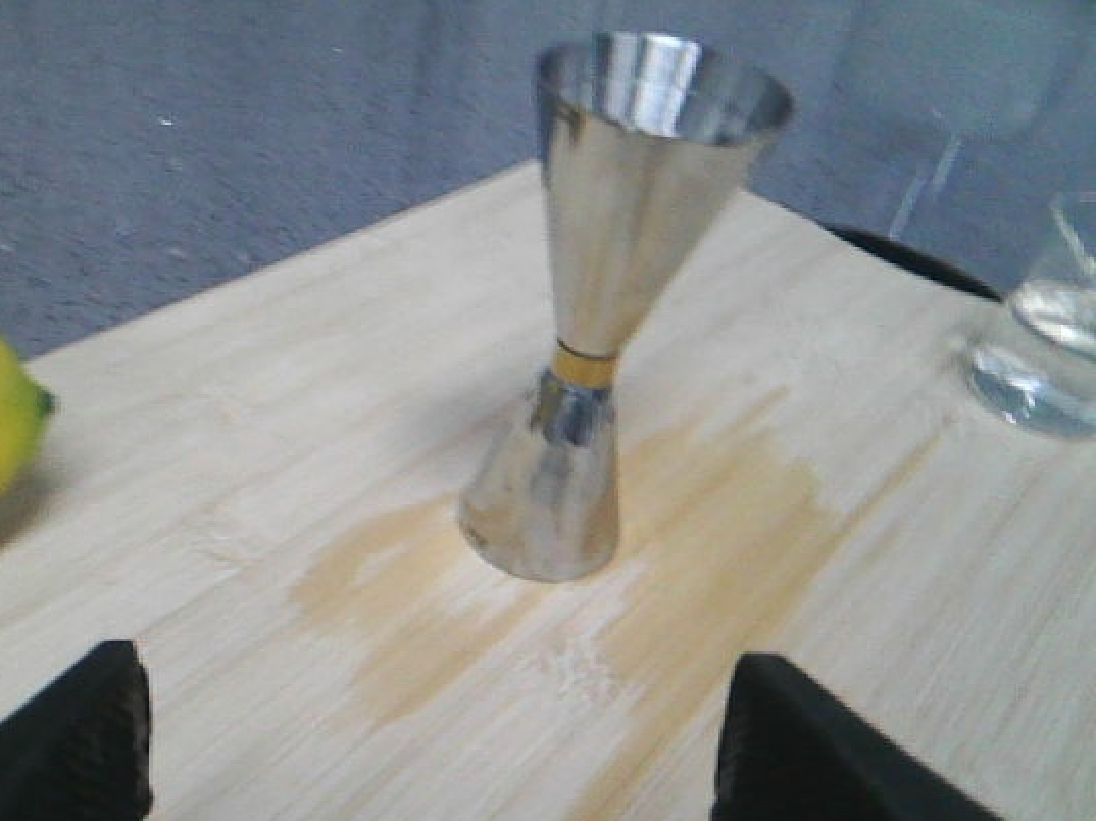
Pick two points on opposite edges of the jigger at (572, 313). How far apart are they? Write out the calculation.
Physical span ~ 12.1 cm
Endpoints: (478, 550), (683, 39)
Apparent span = sqrt((683 - 478)**2 + (550 - 39)**2) = 551 px
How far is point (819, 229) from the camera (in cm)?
39.8
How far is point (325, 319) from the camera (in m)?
0.31
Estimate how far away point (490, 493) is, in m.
0.24
